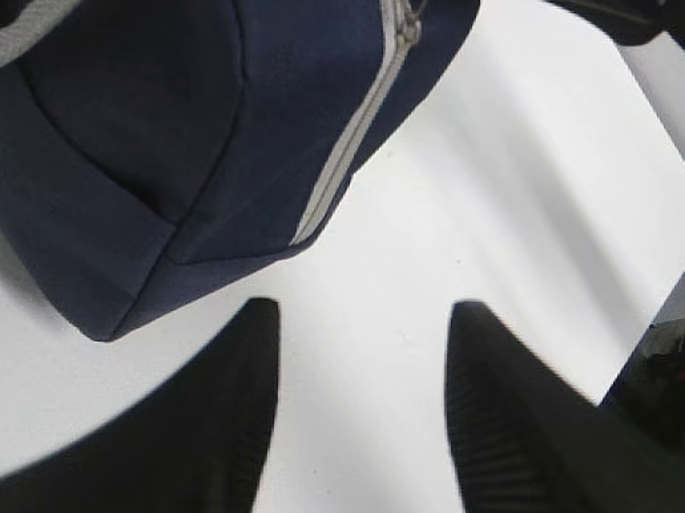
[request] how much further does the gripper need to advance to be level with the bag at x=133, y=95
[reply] I'd say 97 mm.
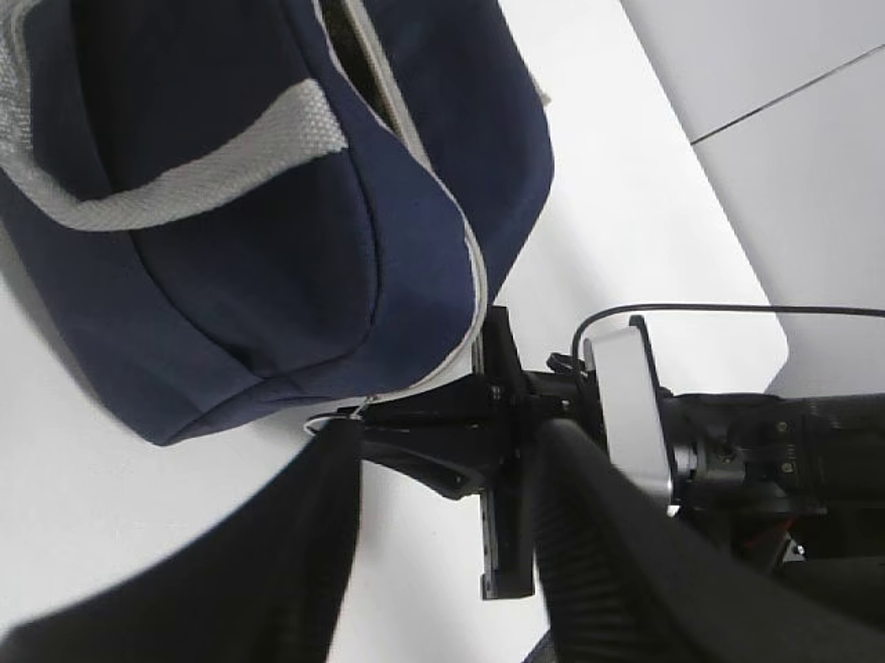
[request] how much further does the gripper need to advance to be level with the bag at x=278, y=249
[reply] I'd say 95 mm.
